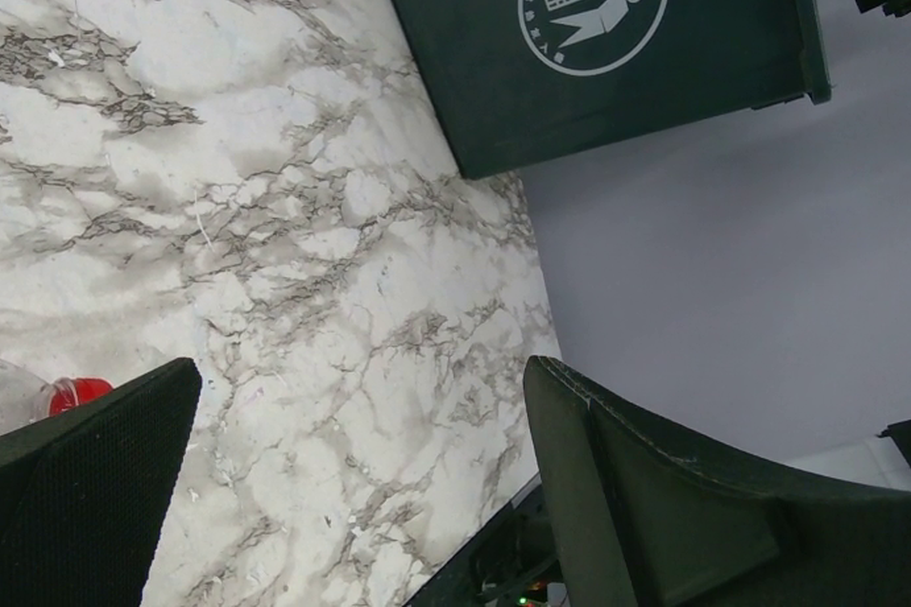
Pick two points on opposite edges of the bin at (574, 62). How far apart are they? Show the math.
Actual size ≈ 36.6 cm
Edges: (422, 75), (828, 75)
Size in the image = 828 − 422 = 406 px
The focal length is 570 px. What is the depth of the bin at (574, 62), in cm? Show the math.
Depth = focal length × actual size / size in the image = 570 × 36.6 / 406 = 51.4 cm
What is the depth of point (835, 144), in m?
0.65
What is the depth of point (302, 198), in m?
0.44
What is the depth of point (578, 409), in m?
0.11
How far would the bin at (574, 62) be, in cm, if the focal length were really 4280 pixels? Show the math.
Depth = focal length × actual size / size in the image = 4280 × 36.6 / 406 = 385.8 cm
